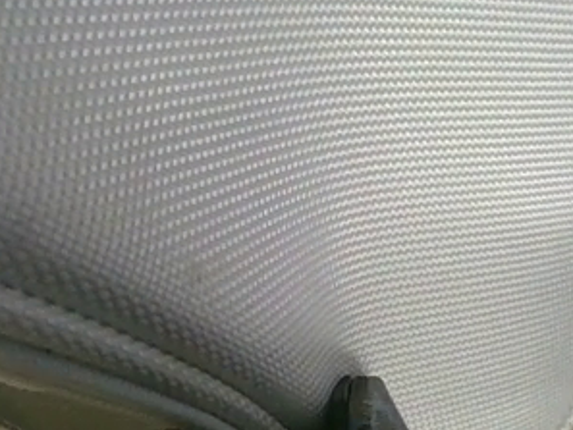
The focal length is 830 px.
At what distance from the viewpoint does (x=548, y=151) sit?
6.13 inches

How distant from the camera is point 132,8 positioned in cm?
10.4

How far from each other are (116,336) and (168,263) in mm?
12

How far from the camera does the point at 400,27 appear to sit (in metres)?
0.130

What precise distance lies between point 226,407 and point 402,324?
0.126ft

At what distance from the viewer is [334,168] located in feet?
0.422

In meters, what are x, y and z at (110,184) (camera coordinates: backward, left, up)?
(-0.105, 0.022, 0.004)

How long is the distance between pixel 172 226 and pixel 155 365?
0.019m

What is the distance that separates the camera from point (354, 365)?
0.139m

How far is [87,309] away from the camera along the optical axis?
0.106 m

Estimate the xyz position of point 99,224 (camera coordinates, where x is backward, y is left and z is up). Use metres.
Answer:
(-0.105, 0.023, -0.001)

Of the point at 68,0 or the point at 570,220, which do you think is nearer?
the point at 68,0

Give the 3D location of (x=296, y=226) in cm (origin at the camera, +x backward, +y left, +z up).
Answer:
(-12.6, -0.2, -0.2)

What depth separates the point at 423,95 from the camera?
0.136 m

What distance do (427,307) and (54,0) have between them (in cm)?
8.2

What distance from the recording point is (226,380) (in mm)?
123

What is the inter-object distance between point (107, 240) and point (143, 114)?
0.017 metres

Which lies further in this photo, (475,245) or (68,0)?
(475,245)

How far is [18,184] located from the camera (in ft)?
0.322

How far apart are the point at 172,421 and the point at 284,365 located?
0.068 ft
